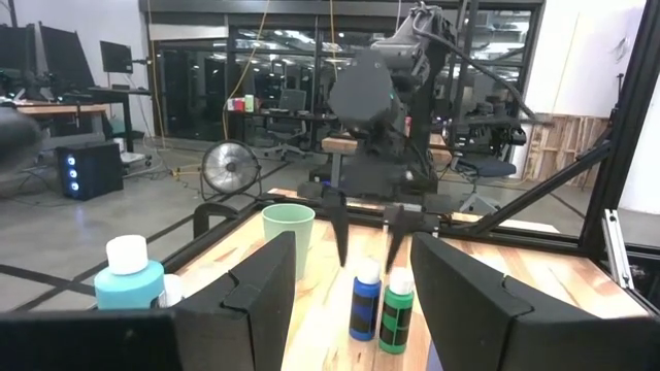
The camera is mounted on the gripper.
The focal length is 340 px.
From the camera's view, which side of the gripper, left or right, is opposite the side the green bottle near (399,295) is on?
left
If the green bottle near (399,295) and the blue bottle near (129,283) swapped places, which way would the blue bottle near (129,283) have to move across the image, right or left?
right
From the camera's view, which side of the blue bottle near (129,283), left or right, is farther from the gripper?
left
